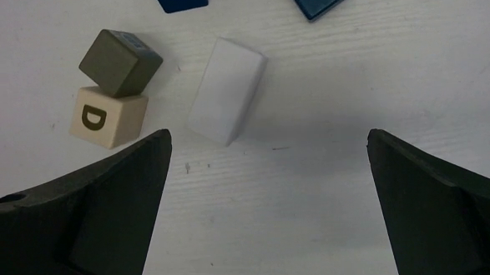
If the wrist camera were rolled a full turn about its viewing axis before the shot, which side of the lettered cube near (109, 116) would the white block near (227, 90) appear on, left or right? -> Right
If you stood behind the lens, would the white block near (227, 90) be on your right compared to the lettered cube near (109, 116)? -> Yes
